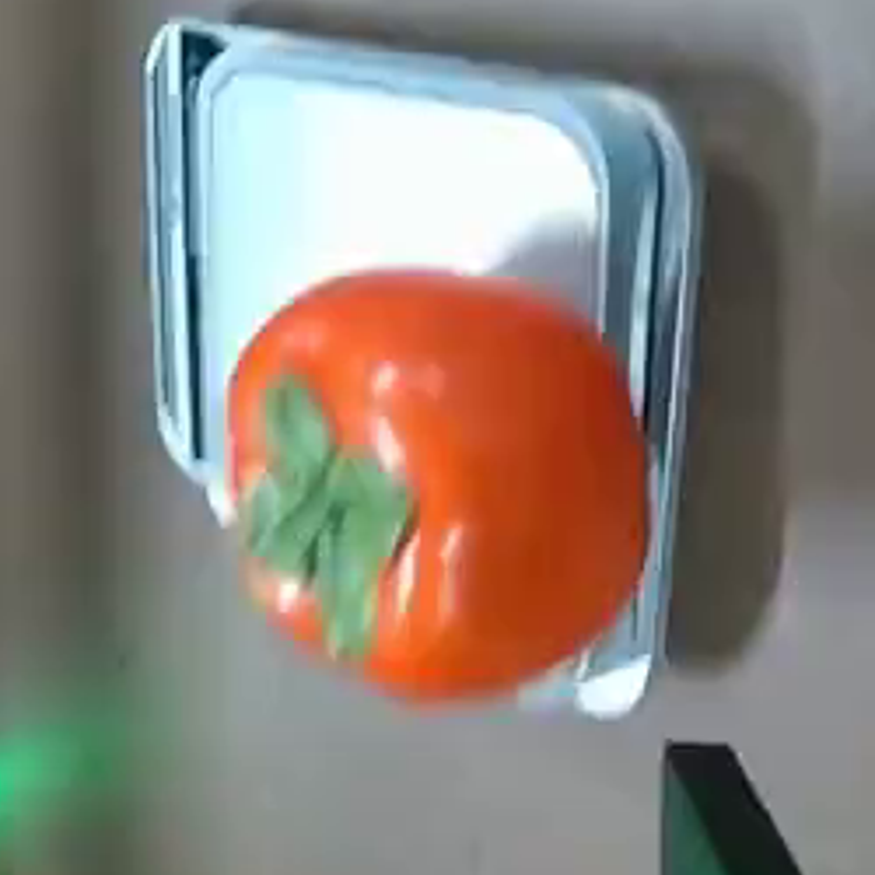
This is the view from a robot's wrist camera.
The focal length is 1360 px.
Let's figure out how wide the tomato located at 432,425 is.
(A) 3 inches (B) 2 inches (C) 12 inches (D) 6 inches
(A) 3 inches
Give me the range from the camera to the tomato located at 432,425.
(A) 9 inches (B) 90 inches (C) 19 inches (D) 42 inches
(A) 9 inches
